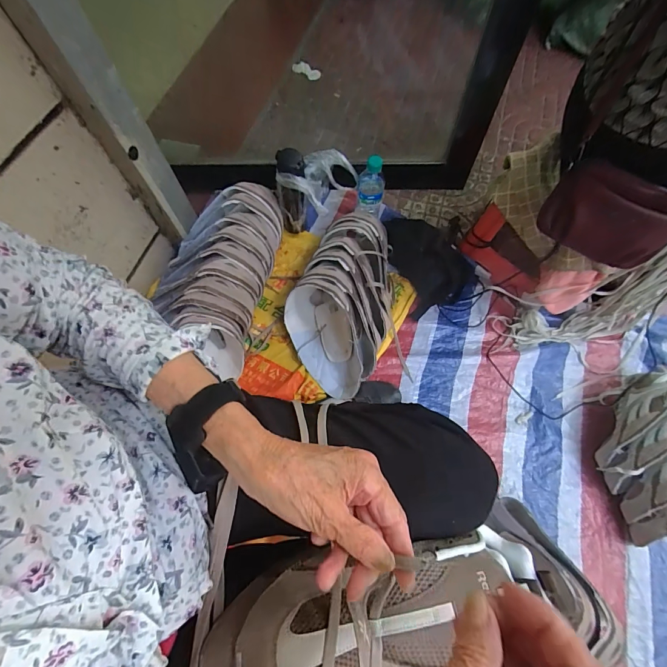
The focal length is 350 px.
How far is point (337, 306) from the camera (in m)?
0.72
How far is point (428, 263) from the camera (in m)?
0.89
